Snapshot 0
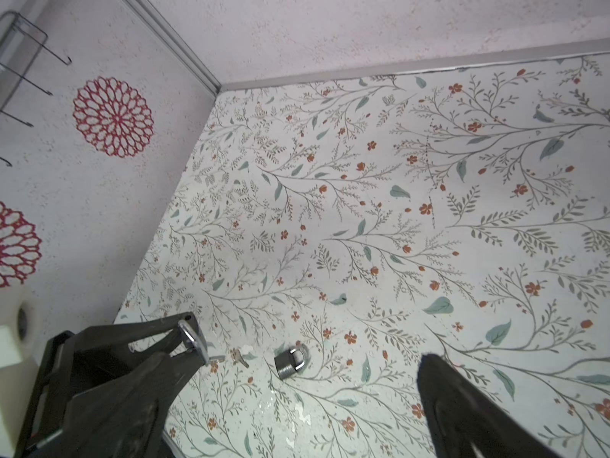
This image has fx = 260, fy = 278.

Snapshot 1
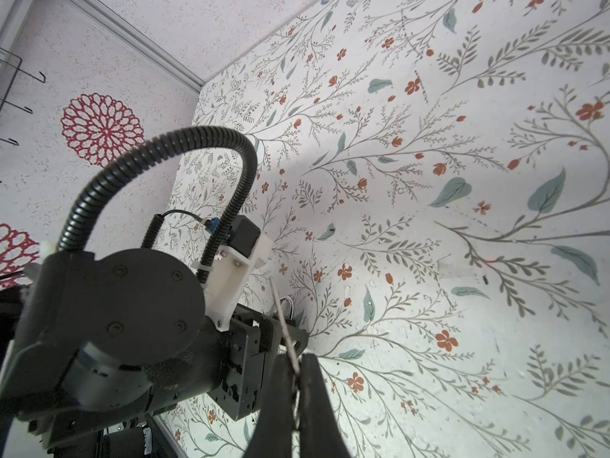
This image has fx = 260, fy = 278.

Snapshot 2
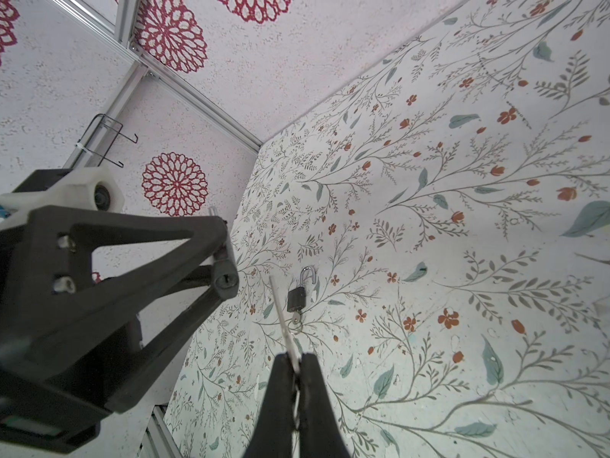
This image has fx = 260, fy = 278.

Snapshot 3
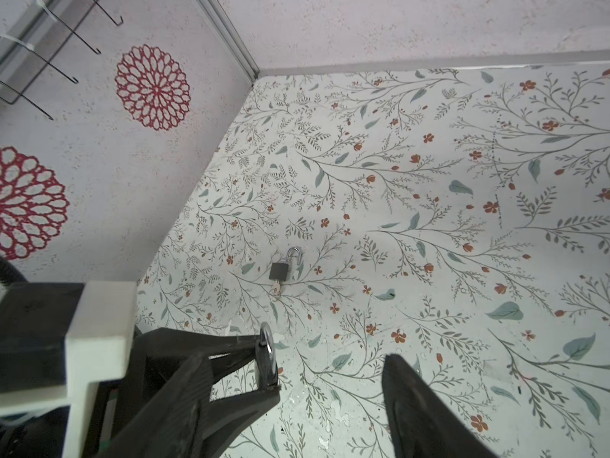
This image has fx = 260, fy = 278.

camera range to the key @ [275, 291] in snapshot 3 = 439 mm
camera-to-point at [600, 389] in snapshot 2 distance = 161 mm
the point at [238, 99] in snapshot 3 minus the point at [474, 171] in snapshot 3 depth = 403 mm
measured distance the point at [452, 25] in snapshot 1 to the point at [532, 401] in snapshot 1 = 316 mm
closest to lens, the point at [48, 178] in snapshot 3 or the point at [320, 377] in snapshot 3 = the point at [320, 377] in snapshot 3
